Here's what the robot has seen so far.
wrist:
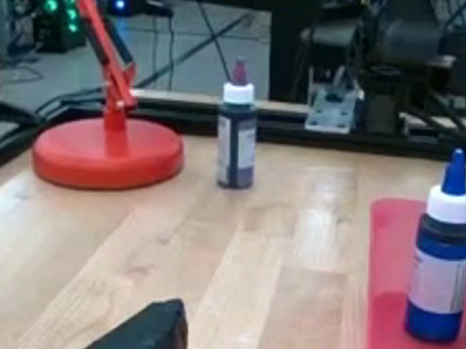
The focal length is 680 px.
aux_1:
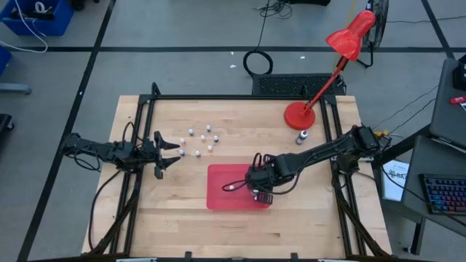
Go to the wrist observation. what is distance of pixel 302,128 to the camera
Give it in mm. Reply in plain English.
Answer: The range from the camera to pixel 302,128 is 777 millimetres.
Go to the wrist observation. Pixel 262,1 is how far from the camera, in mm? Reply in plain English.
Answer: In camera coordinates, pixel 262,1 has a depth of 1140 millimetres.
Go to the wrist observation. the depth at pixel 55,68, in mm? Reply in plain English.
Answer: The camera sees pixel 55,68 at a depth of 3639 millimetres.
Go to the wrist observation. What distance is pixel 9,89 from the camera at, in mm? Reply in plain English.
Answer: Measured from the camera, pixel 9,89 is 3332 millimetres away.
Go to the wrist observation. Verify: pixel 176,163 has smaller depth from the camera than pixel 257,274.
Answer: No
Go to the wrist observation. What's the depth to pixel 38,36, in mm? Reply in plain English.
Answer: Looking through the camera, pixel 38,36 is about 3691 millimetres away.
